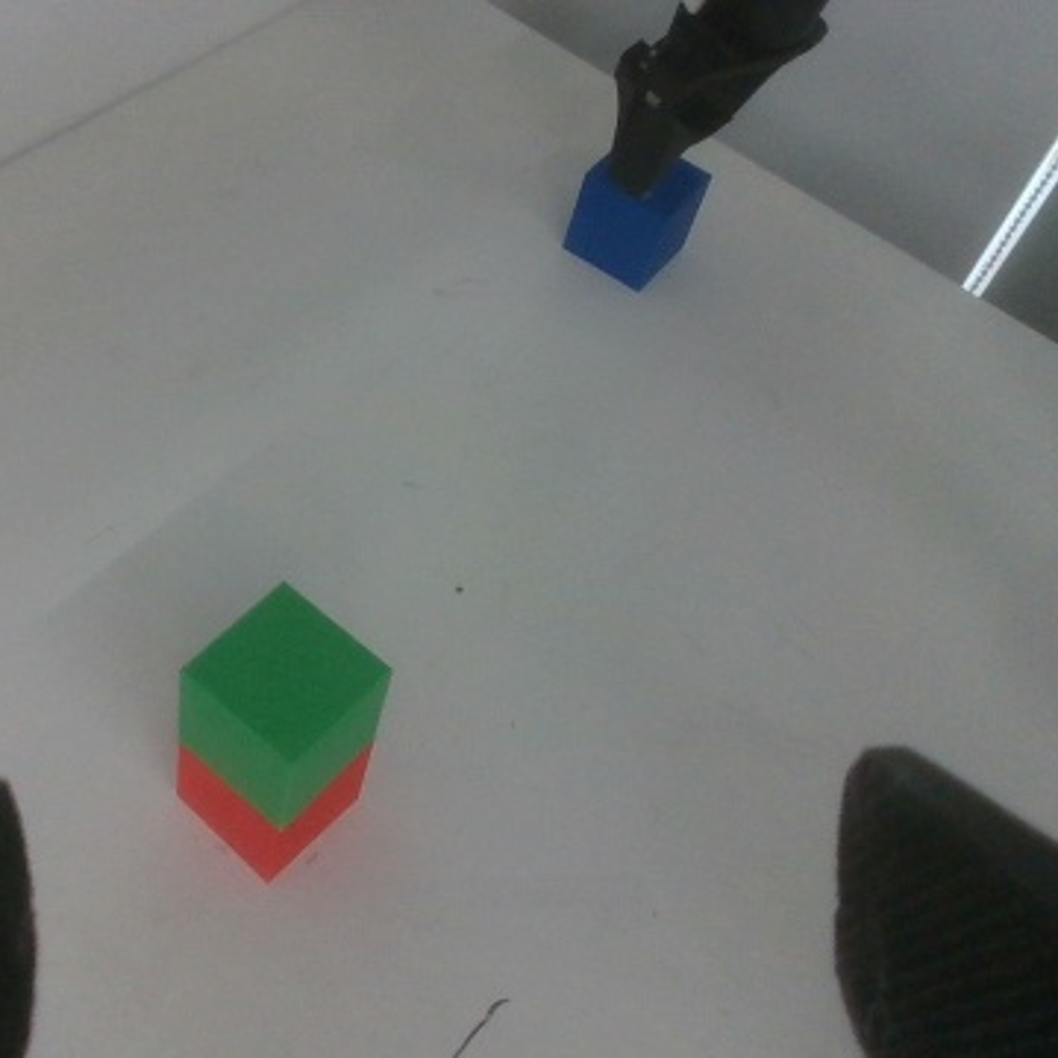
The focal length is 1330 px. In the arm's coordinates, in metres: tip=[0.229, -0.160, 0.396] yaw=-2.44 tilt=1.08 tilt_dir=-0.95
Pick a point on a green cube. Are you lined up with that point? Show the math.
Green cube: pixel (283, 686)
Going straight down, the gripper lands: below the picture
Error right in the picture ~ -0.007 m
Error up in the picture ~ 0.183 m
Picture right, in the arm's axes = (cos(yaw), sin(yaw)) = (cos(-2.44), sin(-2.44)) = (-0.764, -0.645)
Picture up, in the arm's axes = (-sin(yaw), cos(yaw)) = (0.645, -0.764)
Move = error right * picture right + error up * picture up = -0.007 * (-0.764, -0.645) + 0.183 * (0.645, -0.764) = (0.123, -0.135) m
Goal = tip + move = (0.229, -0.160) + (0.123, -0.135) = (0.352, -0.295) m
Distance to move = sqrt(0.123**2 + (-0.135)**2) = 0.183 m
Lined up (within 0.02 m)? 0.183 >= 0.02, so no
